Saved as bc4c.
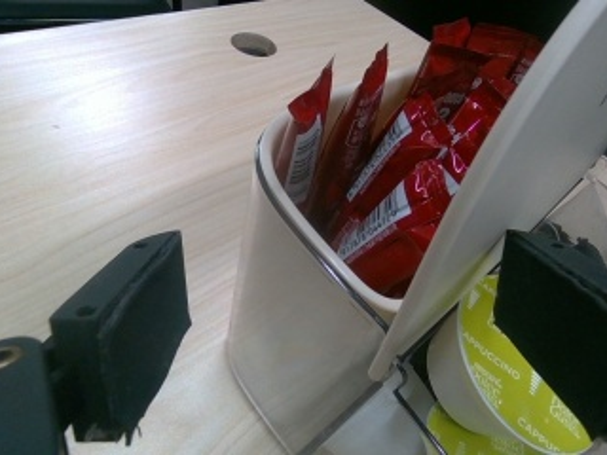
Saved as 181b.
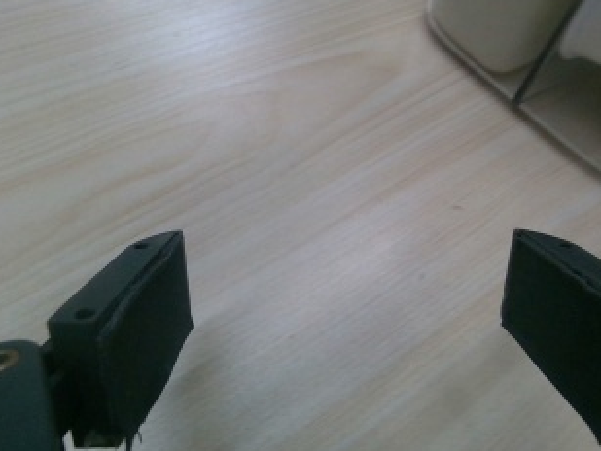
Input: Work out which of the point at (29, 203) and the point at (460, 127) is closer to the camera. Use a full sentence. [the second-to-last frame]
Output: Out of the point at (29, 203) and the point at (460, 127), closest to the camera is the point at (460, 127).
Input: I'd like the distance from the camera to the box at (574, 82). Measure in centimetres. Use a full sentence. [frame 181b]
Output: Along the camera's viewing axis, the box at (574, 82) is 17.8 centimeters out.
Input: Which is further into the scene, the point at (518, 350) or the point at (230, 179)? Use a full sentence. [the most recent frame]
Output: Between the point at (518, 350) and the point at (230, 179), the more distant from the lens is the point at (230, 179).
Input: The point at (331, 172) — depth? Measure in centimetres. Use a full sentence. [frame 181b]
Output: The camera is separated from the point at (331, 172) by 15.3 centimeters.
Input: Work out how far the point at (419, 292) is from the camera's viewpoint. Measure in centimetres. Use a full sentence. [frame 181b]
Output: The point at (419, 292) has a depth from the camera of 13.1 centimeters.
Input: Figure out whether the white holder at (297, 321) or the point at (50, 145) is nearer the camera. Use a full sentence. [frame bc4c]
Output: Between the white holder at (297, 321) and the point at (50, 145), the nearer to the camera turns out to be the white holder at (297, 321).
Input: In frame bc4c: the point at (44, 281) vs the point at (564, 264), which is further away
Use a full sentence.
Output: From the camera's viewpoint, the farther of the point at (44, 281) and the point at (564, 264) is the point at (44, 281).
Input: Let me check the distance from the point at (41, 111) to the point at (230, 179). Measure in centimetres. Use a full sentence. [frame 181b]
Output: The point at (41, 111) and the point at (230, 179) are 7.8 centimeters apart.
